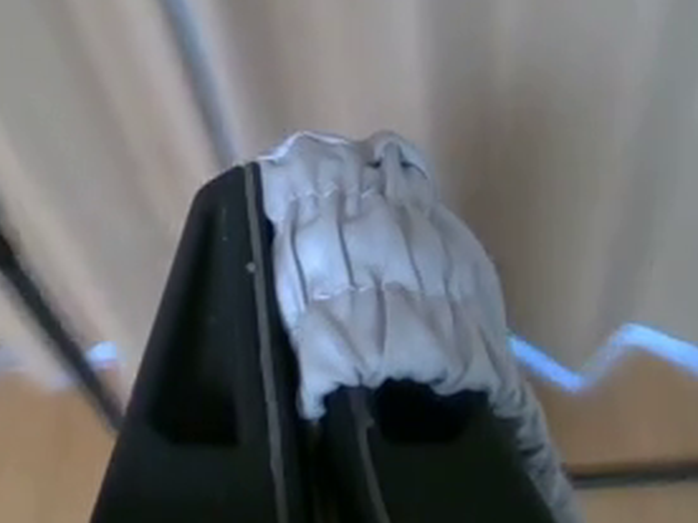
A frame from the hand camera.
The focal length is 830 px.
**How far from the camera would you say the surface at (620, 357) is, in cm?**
129.1 cm

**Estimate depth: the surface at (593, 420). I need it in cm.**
124.9 cm

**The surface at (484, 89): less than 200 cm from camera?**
Yep

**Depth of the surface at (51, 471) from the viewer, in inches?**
50.2 in

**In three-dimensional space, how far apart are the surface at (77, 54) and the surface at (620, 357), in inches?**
35.4 in

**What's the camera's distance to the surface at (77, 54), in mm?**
792 mm

